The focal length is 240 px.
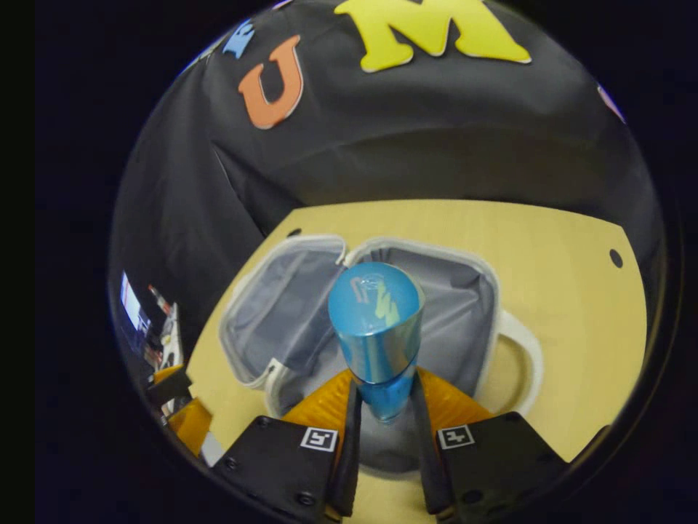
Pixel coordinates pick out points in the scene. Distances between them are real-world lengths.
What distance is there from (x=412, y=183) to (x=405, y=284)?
1.553ft

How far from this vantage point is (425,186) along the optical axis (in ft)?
1.573

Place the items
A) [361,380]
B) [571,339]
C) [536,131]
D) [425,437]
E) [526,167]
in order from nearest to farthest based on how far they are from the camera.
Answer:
[425,437] < [361,380] < [571,339] < [536,131] < [526,167]

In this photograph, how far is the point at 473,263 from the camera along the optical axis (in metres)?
0.249

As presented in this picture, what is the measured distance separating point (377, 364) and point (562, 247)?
1.429 ft

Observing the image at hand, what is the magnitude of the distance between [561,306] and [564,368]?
0.111 metres

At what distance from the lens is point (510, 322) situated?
22.0 centimetres

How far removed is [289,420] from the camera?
8.2cm

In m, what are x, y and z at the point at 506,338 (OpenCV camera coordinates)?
(0.203, 0.116, 0.233)

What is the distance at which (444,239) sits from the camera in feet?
1.372

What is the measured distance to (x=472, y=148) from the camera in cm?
35.7

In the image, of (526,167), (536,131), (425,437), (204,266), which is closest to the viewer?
(425,437)

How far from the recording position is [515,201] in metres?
0.411

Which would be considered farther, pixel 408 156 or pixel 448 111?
pixel 408 156

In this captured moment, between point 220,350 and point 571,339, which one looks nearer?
point 571,339

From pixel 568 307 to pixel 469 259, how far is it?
19.6 cm

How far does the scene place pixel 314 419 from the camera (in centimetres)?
8.5

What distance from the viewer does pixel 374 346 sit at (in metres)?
0.075

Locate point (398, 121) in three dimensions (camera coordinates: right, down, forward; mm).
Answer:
(84, -322, 373)

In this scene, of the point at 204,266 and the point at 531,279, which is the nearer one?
the point at 531,279

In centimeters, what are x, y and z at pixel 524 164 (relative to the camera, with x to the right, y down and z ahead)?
(35.6, -24.1, 33.2)

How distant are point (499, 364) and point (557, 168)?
0.456 metres

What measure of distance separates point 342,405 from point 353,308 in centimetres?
6.8
